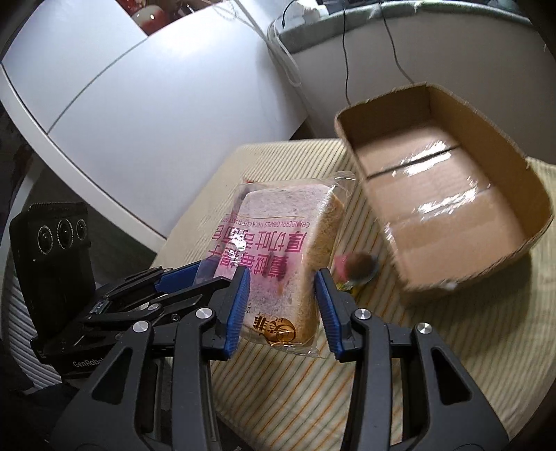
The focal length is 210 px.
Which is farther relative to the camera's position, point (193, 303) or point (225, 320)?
point (193, 303)

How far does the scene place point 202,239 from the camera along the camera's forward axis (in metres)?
0.366

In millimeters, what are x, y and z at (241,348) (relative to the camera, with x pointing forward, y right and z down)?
(206, -44, 146)

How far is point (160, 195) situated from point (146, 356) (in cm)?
45.7

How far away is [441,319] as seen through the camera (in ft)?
0.412

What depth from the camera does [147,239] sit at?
0.420m

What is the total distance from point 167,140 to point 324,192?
1.408 feet

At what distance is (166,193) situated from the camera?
17.41 inches

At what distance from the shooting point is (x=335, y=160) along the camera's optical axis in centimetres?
30.3

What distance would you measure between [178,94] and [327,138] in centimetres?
54.1

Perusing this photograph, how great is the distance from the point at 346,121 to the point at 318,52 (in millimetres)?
367

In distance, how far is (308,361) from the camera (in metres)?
0.166

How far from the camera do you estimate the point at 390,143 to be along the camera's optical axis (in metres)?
0.257

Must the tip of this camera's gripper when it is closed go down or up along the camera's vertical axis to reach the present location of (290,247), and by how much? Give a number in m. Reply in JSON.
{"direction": "up", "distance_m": 0.020}

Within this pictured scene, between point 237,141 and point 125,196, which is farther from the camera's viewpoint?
point 237,141

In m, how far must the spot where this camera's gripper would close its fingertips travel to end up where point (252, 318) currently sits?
0.032

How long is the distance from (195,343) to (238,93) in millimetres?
591

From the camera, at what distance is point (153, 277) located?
149 mm

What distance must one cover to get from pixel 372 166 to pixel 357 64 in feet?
1.253

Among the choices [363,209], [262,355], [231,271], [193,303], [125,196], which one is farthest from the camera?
[125,196]

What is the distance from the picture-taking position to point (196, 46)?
14.74 inches

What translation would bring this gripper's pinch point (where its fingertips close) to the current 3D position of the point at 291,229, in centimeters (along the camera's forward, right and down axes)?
(0.1, 0.5, -3.0)

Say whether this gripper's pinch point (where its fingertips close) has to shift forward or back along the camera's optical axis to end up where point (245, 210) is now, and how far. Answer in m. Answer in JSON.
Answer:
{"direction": "forward", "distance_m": 0.028}

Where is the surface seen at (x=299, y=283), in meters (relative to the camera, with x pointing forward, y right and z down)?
(0.111, 0.010, 0.035)

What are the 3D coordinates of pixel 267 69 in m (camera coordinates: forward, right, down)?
(0.533, -0.042, -0.458)

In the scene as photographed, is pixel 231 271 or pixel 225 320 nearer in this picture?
pixel 225 320

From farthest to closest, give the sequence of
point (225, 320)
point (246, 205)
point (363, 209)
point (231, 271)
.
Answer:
point (363, 209) > point (246, 205) > point (231, 271) > point (225, 320)
